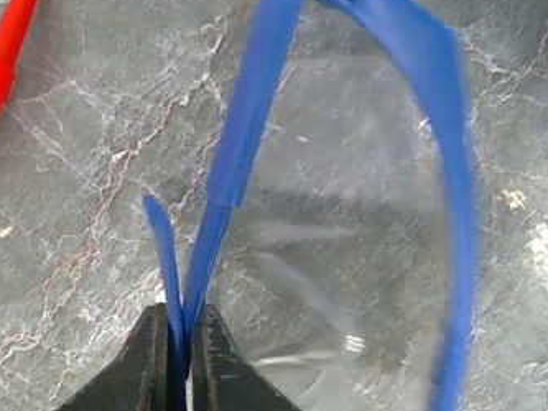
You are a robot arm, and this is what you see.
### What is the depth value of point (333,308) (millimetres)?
164 millimetres from the camera.

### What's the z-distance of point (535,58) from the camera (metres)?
It's roughly 0.153 metres from the lens.

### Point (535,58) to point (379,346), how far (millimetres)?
Best guess: 76 millimetres.

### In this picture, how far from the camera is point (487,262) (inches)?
Point (487,262) sits about 6.3 inches away.

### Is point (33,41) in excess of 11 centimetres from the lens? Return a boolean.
True

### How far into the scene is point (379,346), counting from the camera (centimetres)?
Estimated at 16.5 centimetres.

